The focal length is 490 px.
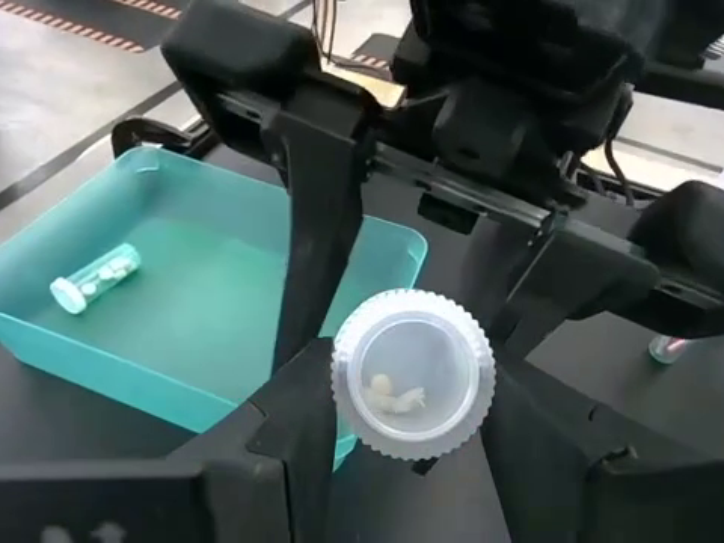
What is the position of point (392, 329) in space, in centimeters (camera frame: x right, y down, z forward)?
(0.6, 1.1, 9.4)

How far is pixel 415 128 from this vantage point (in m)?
0.145

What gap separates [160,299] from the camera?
0.375 meters

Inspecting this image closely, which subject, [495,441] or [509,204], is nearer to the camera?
[495,441]

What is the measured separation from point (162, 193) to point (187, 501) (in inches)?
16.84

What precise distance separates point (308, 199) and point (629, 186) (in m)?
0.533

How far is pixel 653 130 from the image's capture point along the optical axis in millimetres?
2423

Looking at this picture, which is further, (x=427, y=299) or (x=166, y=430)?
(x=166, y=430)

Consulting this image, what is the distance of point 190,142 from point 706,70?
774mm

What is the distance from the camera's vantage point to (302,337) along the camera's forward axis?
139 mm

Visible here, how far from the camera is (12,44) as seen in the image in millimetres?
2314

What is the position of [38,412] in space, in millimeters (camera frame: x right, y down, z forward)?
(-203, 89, 303)

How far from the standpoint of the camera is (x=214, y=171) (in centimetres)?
39.2

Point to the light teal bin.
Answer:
(42,325)

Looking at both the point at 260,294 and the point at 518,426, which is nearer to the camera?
the point at 518,426

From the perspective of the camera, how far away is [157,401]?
0.950ft

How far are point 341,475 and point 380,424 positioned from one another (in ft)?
0.765

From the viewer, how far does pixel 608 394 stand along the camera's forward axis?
0.372m
